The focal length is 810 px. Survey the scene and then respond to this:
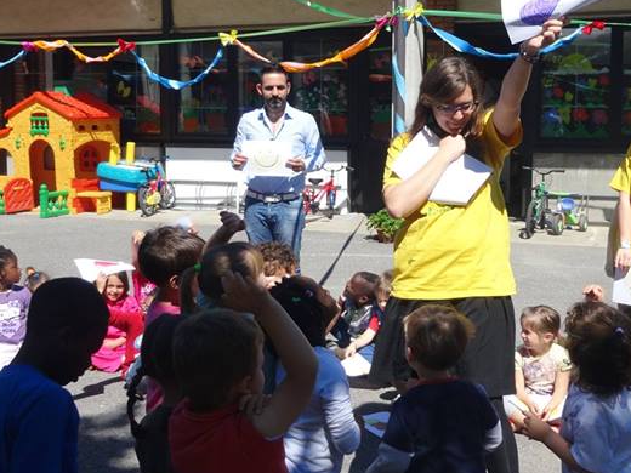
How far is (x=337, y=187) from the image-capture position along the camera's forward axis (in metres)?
12.5

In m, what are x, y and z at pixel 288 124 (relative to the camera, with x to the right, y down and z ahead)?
(-0.20, -0.82, 5.88)

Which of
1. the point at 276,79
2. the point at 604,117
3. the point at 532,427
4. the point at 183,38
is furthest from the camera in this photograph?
the point at 183,38

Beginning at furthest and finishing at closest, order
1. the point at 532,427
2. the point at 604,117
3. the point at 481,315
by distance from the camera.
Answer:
the point at 604,117, the point at 481,315, the point at 532,427

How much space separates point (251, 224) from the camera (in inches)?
228

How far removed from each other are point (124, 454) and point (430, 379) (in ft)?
7.37

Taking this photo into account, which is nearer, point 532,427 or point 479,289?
point 532,427

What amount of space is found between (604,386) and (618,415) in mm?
95

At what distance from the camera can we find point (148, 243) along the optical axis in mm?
3385

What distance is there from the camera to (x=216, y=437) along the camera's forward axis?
1920 millimetres

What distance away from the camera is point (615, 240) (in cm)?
410

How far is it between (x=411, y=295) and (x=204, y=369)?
1196 millimetres

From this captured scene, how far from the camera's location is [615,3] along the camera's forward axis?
34.2ft

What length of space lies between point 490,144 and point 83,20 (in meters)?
12.5

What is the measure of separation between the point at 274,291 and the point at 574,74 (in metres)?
9.64

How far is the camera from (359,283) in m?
5.52

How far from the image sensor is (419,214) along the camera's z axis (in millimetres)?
2949

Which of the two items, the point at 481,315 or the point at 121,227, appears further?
the point at 121,227

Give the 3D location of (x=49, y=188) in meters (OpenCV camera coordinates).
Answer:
(-4.65, -0.86, 14.52)

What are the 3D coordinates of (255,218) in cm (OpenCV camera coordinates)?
(-42, -13, 580)

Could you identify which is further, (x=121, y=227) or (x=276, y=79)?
(x=121, y=227)

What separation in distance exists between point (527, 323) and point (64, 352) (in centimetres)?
284

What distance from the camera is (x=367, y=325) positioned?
18.1 feet
